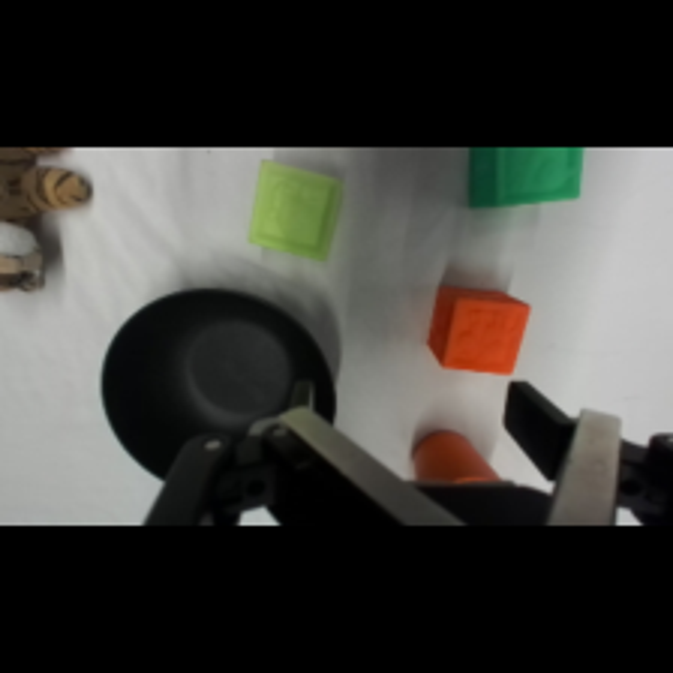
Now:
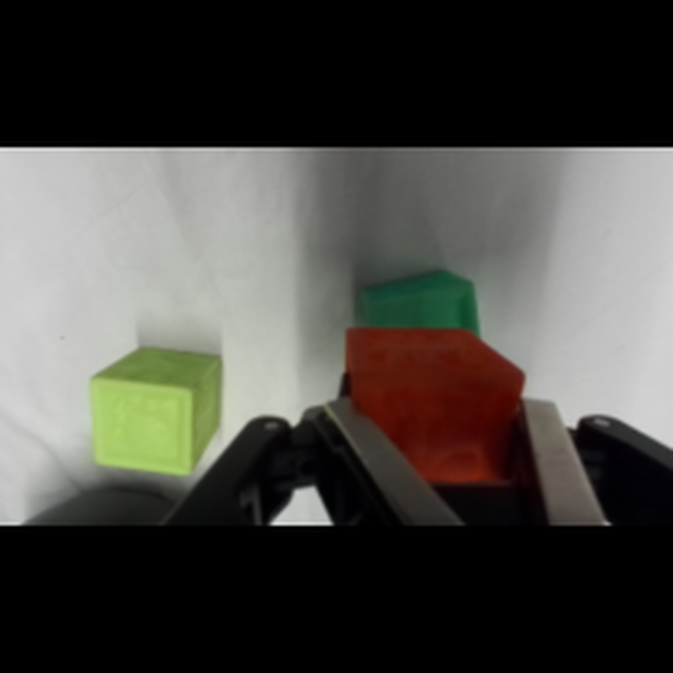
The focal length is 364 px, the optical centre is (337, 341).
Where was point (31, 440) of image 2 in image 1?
[161, 248]
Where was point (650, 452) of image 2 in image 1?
on the gripper
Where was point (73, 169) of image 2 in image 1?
out of view
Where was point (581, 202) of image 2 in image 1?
out of view
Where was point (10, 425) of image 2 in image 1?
[145, 232]
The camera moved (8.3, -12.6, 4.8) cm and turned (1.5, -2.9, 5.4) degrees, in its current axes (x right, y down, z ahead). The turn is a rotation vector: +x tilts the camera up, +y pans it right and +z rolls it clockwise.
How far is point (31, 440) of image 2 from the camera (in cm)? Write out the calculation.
Same point in image 1: (161, 248)
Lens distortion: small
Corrected for the turn = (161, 248) rotated by (-1.5, 2.9, -5.4) degrees = (177, 276)
Disparity in y = 276 - 440 = -164 px
Pixels from centre = 276 - 341 = -65 px
Depth = (focal length × move down - pixels from centre × move ahead) / disparity = (364 × (-12.6) - (-65) × 4.8) / (-164) = (-4586.4 - (-312)) / (-164) = -4274.4 / (-164) = 26.1 cm
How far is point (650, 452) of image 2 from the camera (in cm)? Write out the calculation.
Same point in image 1: it moves with the camera, so can't triangulate
Estimated depth ≈ 9.7 cm
